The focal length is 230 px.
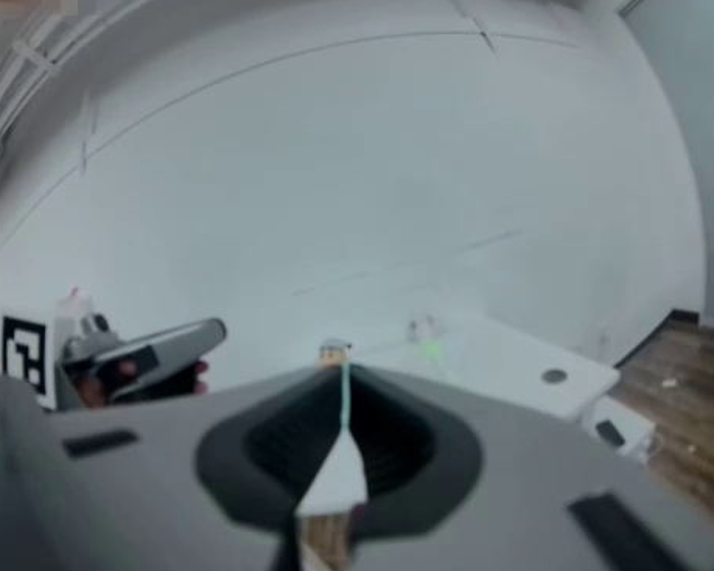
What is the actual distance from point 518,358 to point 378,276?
55.0 centimetres

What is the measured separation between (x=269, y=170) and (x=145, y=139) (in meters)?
0.78

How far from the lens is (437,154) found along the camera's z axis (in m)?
0.85

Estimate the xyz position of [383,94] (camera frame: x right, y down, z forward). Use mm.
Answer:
(127, -818, 808)

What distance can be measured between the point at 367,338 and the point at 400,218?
0.49 m

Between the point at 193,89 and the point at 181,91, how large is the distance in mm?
85

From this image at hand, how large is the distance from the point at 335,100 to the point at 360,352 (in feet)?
3.51

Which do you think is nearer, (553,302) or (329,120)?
(329,120)

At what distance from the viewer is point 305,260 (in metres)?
0.90

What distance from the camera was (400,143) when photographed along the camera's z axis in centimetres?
84.3

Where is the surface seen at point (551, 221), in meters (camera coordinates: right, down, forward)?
(0.907, -0.264, 0.891)

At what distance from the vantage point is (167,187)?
0.83 meters

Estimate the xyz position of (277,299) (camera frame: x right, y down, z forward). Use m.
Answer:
(-0.318, 0.061, 0.915)

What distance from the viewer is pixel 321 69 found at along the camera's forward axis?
0.78 meters

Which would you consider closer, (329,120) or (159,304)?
(329,120)

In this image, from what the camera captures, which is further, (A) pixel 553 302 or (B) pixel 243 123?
(A) pixel 553 302

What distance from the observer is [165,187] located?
0.83 m

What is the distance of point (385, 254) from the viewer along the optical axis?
0.90m

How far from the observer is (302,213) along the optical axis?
0.87m

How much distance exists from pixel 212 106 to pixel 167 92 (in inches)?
14.41

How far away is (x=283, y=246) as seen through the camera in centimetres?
88.7
